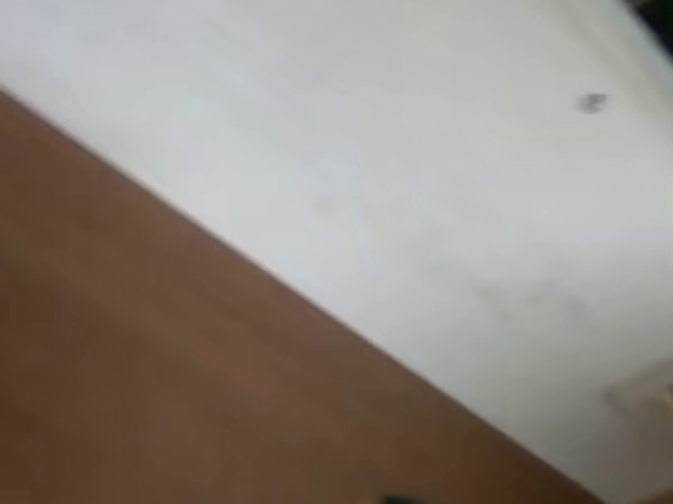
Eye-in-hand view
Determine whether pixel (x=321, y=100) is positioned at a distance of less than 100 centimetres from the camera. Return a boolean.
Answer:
True
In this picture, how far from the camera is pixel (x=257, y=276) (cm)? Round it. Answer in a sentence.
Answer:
Measured from the camera, pixel (x=257, y=276) is 76 centimetres away.
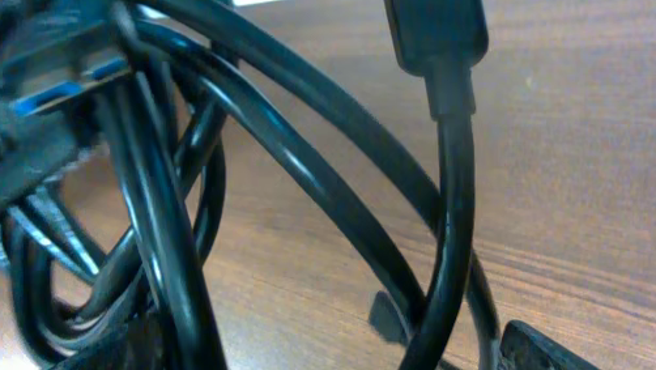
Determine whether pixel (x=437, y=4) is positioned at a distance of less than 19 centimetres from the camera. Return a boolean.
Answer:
True
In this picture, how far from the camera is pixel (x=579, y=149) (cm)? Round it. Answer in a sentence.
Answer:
Measured from the camera, pixel (x=579, y=149) is 39 centimetres away.
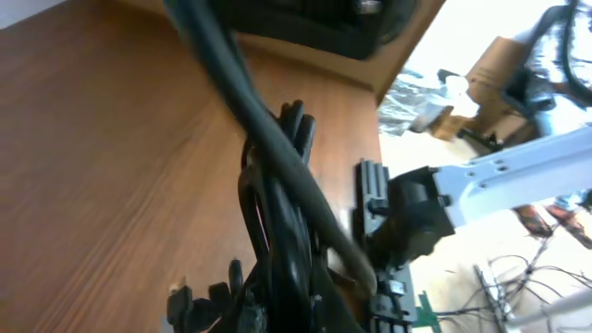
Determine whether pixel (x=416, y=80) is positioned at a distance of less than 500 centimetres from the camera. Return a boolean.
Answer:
True
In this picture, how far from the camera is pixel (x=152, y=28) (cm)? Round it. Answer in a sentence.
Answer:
Measured from the camera, pixel (x=152, y=28) is 74 centimetres away.
